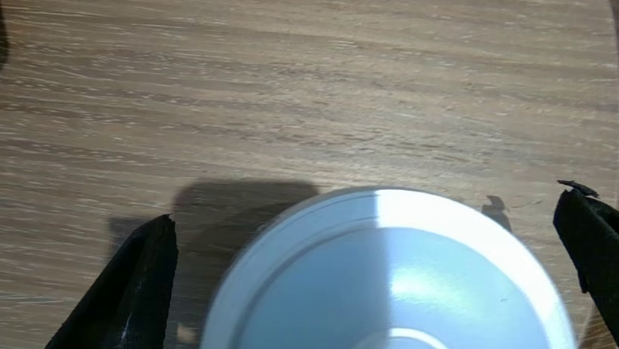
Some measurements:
Input: Range to pixel column 36, row 296? (Unit: millimeters)
Output: 152
Input: Please tell me whether pixel column 171, row 72 or pixel column 142, row 271 is farther from the camera.
Output: pixel column 171, row 72
Input: Find the distance between pixel column 172, row 253 and the camera. (Unit: millimeters)
Output: 95
